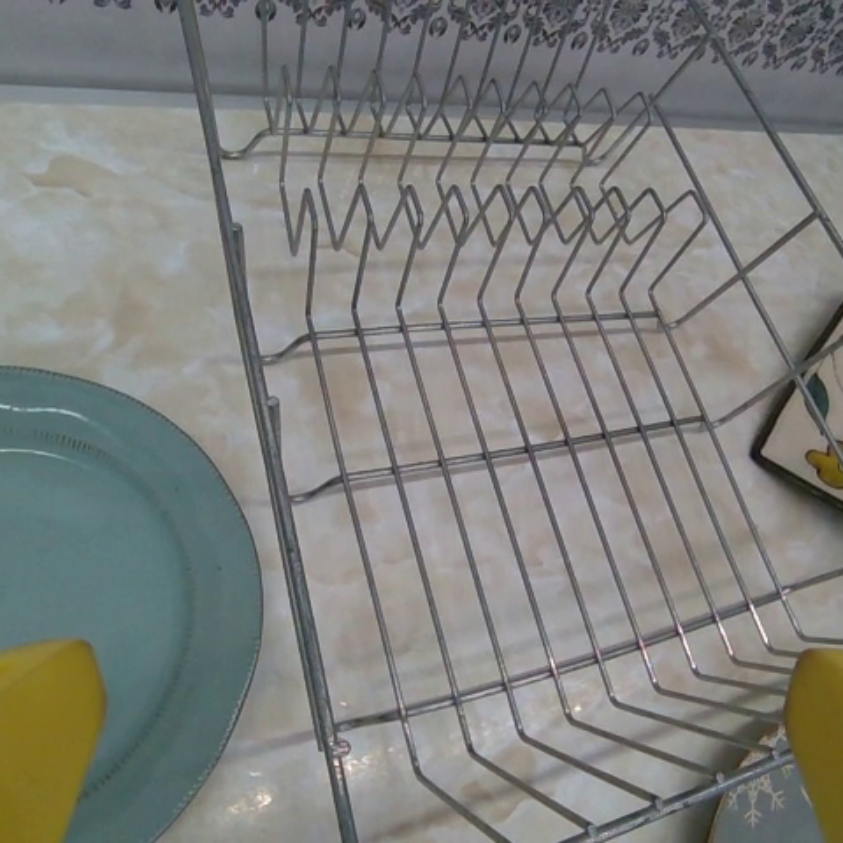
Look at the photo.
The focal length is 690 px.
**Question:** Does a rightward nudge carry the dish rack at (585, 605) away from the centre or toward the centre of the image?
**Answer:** away from the centre

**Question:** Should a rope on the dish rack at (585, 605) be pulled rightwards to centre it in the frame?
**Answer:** no

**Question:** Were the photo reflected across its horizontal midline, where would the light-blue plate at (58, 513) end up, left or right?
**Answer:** left

